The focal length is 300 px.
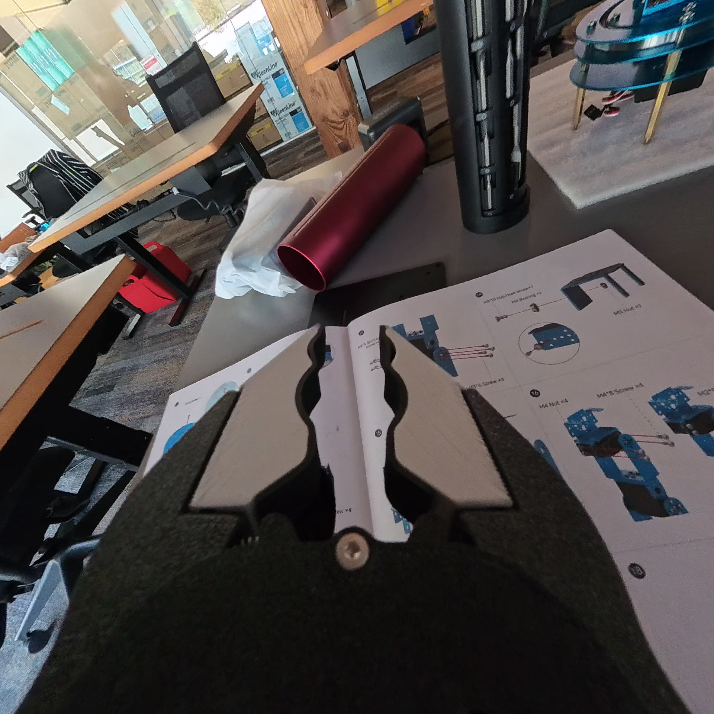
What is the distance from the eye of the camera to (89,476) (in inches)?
56.69

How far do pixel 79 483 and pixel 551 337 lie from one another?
2115 mm

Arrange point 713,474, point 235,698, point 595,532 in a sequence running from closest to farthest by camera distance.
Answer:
1. point 235,698
2. point 595,532
3. point 713,474

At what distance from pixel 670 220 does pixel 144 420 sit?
1.989 metres

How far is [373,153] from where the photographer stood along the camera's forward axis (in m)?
0.316

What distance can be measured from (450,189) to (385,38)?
895mm

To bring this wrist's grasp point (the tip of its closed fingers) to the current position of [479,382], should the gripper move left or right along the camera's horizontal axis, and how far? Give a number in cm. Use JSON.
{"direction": "right", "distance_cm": 7.8}

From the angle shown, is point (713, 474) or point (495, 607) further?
point (713, 474)

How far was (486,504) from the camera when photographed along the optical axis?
63 mm

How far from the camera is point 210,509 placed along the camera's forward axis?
6.2 cm

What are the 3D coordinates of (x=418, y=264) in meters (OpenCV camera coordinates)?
(0.057, -0.087, 0.281)

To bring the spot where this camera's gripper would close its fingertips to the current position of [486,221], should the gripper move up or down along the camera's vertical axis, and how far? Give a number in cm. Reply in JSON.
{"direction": "up", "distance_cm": 10.3}

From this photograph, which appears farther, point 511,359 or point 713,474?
point 511,359

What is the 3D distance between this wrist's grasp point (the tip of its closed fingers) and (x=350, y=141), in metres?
2.559

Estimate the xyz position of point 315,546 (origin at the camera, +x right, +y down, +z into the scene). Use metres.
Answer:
(-0.007, 0.033, 0.052)

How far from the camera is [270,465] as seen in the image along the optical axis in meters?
0.070

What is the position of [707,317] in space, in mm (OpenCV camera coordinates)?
(191, -22, 163)

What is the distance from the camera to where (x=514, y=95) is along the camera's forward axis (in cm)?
19.4

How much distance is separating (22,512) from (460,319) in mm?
1219

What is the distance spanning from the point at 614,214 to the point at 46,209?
354.3 cm

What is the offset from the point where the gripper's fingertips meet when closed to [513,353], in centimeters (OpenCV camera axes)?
(10.1, 1.2, 4.1)

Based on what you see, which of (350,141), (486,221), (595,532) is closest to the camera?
(595,532)

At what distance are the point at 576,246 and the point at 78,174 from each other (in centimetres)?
336.8

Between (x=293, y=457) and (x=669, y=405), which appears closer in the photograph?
(x=293, y=457)

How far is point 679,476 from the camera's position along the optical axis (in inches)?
5.22

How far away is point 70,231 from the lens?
1.376 m

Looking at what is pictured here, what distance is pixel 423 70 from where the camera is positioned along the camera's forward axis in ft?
10.105
